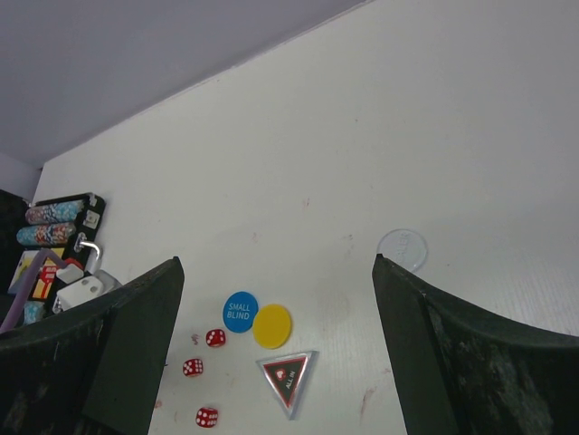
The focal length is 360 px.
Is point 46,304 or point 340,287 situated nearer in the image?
point 340,287

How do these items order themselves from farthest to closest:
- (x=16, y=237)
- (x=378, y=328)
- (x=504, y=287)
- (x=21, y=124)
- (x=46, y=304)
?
(x=21, y=124)
(x=16, y=237)
(x=46, y=304)
(x=378, y=328)
(x=504, y=287)

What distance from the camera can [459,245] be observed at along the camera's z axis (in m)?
0.350

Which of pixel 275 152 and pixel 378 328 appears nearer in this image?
pixel 378 328

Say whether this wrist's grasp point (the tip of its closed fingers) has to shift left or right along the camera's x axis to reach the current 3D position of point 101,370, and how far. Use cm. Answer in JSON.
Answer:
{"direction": "left", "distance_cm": 4.0}

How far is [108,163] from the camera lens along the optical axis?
73.4cm

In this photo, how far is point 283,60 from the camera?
1.946 ft

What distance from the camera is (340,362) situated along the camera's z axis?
36.1 centimetres

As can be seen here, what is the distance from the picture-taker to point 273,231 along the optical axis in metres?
0.464

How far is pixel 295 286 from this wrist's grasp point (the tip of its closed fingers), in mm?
276

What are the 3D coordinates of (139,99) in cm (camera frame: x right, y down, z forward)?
(-31.3, -24.7, 72.5)

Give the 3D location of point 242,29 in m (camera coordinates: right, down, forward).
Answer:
(-0.085, -0.322, 0.598)

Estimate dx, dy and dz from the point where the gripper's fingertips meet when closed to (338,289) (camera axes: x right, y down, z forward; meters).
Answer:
(0.058, 0.057, 0.243)

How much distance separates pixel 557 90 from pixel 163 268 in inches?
16.74

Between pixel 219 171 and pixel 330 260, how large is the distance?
0.820ft

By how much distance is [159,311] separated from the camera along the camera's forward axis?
121 mm

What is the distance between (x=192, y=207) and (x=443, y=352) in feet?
1.690

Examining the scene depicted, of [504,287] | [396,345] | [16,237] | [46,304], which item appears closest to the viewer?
[396,345]

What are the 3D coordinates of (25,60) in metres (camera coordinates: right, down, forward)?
(-0.472, -0.282, 0.622)

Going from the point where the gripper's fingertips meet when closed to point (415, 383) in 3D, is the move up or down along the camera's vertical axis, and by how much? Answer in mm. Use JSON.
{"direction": "down", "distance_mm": 27}

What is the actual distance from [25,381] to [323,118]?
1.575 ft

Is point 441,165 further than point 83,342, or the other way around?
point 441,165

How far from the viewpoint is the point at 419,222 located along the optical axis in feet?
1.243

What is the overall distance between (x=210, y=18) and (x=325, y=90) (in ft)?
0.776

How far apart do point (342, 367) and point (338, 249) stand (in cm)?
12.6

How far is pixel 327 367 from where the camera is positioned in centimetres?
36.5

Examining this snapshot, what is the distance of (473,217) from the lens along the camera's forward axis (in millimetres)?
354
